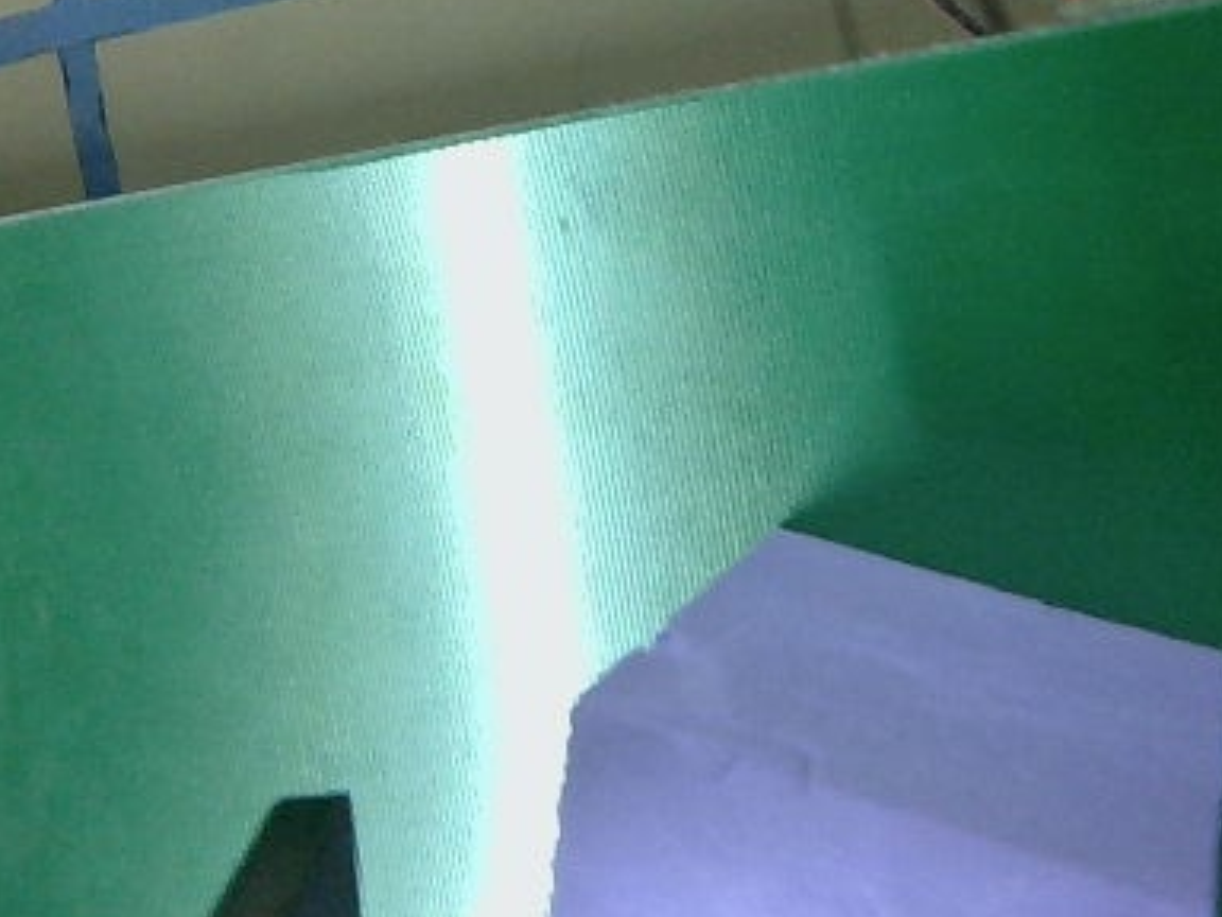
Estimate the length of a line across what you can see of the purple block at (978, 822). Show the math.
True span ~ 5.9 cm
Opposite edges: (569, 781), (1218, 846)
Span in the image = sqrt((1218 - 569)**2 + (846 - 781)**2) = 652 px
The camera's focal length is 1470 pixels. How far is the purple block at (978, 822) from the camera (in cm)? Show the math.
Distance from the camera = focal length * true span / span in the image = 1470 * 5.9 / 652 = 13.3 cm
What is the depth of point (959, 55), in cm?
17.4
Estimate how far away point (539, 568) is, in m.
0.20
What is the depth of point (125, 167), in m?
0.31
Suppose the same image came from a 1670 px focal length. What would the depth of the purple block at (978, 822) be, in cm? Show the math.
Distance from the camera = focal length * true span / span in the image = 1670 * 5.9 / 652 = 15.1 cm
